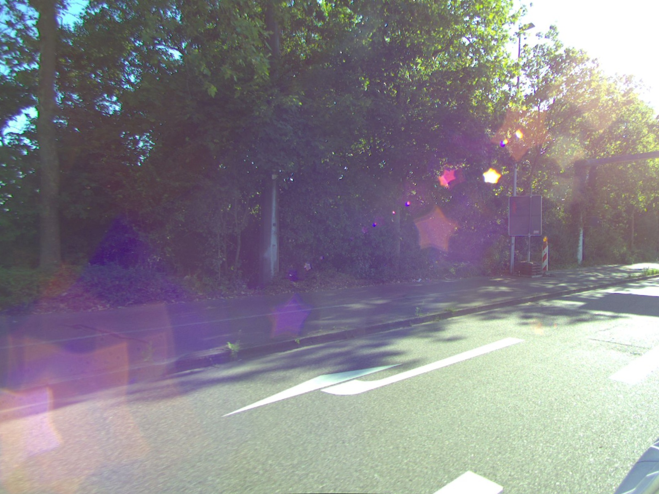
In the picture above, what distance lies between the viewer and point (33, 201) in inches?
309

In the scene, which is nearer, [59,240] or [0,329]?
[0,329]

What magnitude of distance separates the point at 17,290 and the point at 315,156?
21.0 feet

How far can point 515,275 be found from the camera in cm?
1599

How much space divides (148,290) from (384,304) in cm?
486

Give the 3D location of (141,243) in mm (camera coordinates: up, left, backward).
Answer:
(74, 4019, -8829)

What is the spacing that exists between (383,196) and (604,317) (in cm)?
623

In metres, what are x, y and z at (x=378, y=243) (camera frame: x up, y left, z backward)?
(0.09, -1.58, -13.10)

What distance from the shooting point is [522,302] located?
405 inches

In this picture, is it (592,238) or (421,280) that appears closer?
(421,280)

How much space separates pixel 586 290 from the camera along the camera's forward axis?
1303cm

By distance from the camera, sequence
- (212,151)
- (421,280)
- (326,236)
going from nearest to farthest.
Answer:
(212,151), (326,236), (421,280)

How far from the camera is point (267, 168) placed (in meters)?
9.27

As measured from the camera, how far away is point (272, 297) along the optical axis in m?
9.10

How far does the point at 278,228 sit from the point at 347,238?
3.26 metres

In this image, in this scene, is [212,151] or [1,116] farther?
[212,151]

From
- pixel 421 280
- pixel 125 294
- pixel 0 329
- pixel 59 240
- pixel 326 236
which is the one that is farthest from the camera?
pixel 421 280

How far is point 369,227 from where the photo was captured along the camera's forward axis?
13.1 metres

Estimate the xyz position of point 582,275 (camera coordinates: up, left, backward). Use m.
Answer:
(-1.13, -10.58, -16.97)

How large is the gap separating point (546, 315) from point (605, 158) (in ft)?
65.2

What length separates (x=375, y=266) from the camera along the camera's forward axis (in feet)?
44.3

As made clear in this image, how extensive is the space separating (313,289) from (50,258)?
18.7ft

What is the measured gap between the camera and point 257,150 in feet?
29.2
